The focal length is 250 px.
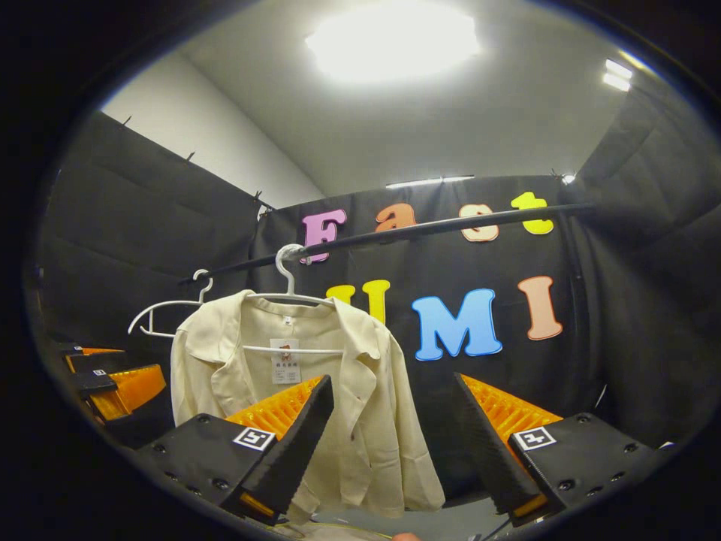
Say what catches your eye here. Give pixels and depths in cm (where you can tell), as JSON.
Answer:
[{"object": "empty hanger", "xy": [164, 307]}, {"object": "shirt", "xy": [355, 406], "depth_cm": 30.5}, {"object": "pale floor strip", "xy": [405, 524]}]

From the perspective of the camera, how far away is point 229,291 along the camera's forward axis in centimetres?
114.4

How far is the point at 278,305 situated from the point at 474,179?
119.7 centimetres

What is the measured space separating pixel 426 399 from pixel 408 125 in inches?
102.68

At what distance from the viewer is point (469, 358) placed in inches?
31.40

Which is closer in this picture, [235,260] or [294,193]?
[235,260]

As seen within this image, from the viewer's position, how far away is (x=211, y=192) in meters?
1.085

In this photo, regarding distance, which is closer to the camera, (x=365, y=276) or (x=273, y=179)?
(x=365, y=276)

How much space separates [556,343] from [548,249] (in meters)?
0.466

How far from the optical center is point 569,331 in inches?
25.80

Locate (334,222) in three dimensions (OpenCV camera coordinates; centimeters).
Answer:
(-14.3, -29.3, 126.1)

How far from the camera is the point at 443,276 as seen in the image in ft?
3.149

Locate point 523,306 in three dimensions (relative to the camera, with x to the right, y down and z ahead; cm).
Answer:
(63.9, 16.0, 78.1)

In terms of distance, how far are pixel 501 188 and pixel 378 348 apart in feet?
3.775

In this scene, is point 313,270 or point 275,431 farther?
point 313,270

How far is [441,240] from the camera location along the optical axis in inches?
40.41

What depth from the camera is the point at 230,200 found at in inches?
48.09

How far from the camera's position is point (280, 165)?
2.543m
